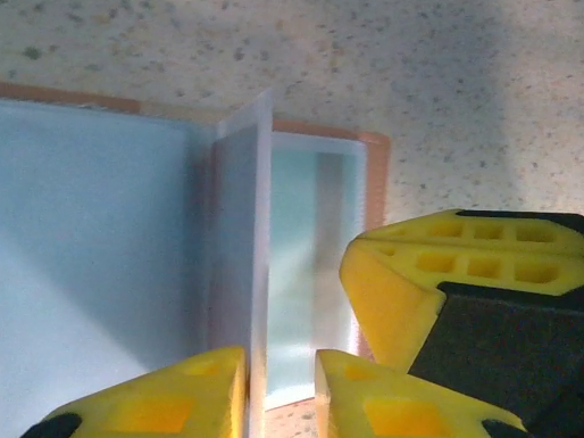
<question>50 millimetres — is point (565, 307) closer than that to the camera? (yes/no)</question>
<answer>no</answer>
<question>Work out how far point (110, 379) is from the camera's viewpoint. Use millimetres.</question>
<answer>127 millimetres</answer>
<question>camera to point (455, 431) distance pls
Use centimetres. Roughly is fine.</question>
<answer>6 centimetres</answer>
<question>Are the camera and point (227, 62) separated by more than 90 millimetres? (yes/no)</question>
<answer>yes</answer>
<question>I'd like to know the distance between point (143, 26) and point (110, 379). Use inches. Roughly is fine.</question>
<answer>4 inches</answer>
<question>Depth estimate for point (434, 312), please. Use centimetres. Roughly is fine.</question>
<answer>11 centimetres</answer>
